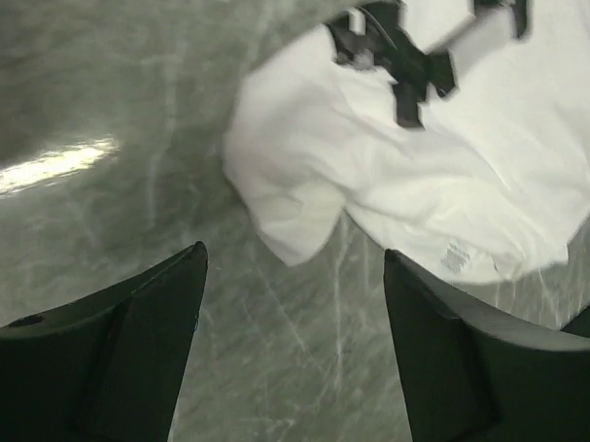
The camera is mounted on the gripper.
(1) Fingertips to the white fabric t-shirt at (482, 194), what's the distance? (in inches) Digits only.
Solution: 10.9
